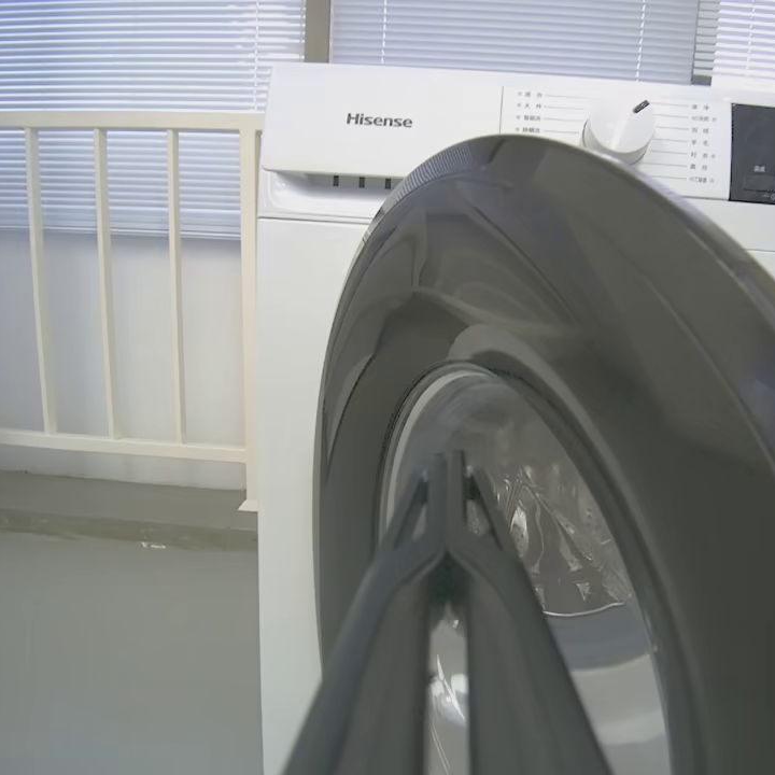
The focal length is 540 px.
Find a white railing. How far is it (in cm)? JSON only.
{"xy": [168, 125], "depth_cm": 106.2}
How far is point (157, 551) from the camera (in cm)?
115.5
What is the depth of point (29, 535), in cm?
118.4
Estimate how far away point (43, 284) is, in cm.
115.9
